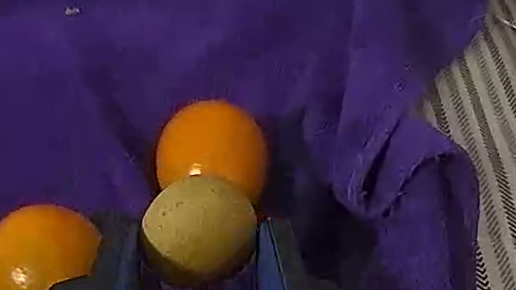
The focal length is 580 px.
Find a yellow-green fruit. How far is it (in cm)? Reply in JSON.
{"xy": [199, 225], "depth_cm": 11.4}
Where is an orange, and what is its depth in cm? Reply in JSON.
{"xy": [38, 246], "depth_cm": 13.1}
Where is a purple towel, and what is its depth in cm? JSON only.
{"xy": [38, 65], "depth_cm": 21.9}
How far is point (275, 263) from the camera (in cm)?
10.0
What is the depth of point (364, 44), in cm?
16.9
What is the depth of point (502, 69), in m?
0.202
